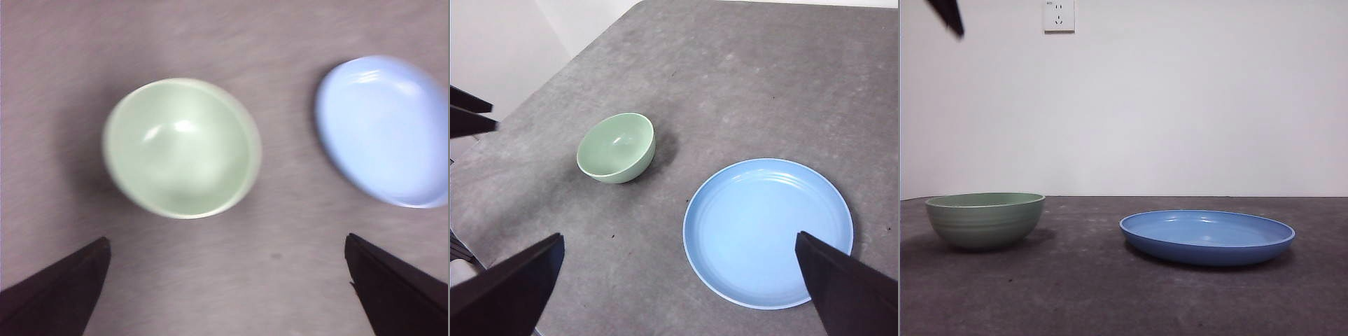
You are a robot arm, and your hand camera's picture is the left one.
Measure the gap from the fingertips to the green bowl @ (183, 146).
0.240m
